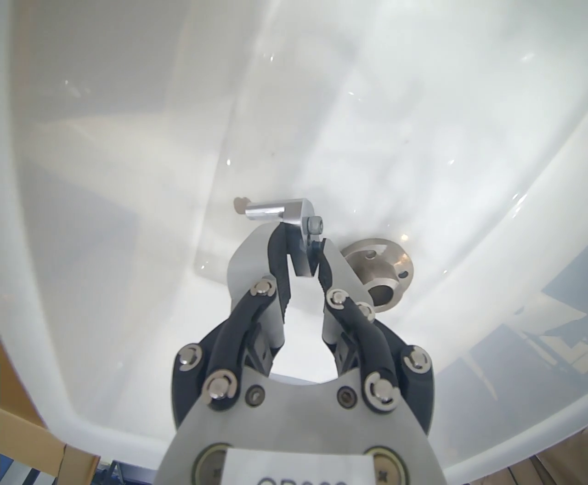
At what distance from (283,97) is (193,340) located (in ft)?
0.650

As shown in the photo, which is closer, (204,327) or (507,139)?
(507,139)

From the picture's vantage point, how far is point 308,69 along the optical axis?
98 millimetres

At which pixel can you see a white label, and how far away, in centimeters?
(297, 469), 4.6 centimeters

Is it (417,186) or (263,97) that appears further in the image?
(417,186)

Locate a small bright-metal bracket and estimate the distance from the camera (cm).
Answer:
[285,214], 12.1 cm

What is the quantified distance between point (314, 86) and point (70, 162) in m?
0.142

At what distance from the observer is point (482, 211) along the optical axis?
13.3 cm

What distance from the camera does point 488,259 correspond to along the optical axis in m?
0.149

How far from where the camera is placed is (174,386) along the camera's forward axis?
0.065m

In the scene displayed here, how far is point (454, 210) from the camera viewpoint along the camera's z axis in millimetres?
132

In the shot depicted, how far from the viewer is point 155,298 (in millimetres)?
168

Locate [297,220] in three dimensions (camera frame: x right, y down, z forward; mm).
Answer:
(5, -12, 117)

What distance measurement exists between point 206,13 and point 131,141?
0.071m

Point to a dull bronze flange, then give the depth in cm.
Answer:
(380, 270), 14.0 cm

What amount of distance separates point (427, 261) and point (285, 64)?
14.7 centimetres

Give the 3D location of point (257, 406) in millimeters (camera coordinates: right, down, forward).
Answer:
(-8, 44, 58)

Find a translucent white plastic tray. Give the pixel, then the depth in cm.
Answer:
(414, 115), 10.7 cm

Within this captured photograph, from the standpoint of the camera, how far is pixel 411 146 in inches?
4.52

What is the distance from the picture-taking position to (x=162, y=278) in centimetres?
15.9

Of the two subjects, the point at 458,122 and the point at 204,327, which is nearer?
the point at 458,122
